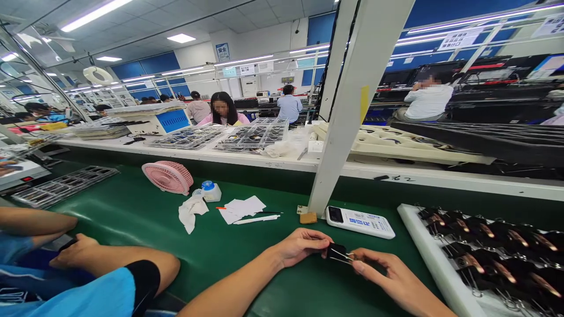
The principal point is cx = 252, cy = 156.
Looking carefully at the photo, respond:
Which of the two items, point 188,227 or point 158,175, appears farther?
point 158,175

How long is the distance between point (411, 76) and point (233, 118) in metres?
3.199

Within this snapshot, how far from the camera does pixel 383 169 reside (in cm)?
29.8

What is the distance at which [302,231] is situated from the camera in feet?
1.059

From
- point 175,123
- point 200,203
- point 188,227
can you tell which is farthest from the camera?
point 175,123

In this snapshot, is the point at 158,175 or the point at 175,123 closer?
the point at 158,175

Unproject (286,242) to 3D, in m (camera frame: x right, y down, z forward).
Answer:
(0.073, 0.243, 0.294)

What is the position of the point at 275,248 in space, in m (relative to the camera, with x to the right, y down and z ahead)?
(0.051, 0.262, 0.297)

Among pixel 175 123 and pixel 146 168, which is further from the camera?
pixel 175 123

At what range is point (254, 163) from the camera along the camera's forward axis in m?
0.393

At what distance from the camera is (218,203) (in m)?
0.516

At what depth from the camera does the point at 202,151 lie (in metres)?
0.488

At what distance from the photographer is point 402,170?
0.291 metres

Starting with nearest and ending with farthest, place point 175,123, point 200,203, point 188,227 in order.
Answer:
1. point 188,227
2. point 200,203
3. point 175,123

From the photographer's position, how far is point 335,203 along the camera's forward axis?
0.481 m

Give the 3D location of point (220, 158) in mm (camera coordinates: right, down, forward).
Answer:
(-98, 8, 429)

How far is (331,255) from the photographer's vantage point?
0.258 metres

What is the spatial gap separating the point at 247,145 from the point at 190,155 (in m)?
0.214

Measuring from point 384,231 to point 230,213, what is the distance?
1.414ft

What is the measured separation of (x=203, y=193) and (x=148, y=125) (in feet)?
2.026

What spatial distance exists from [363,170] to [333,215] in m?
0.205

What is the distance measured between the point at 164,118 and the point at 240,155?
1.853 feet

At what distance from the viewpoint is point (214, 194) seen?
0.507m
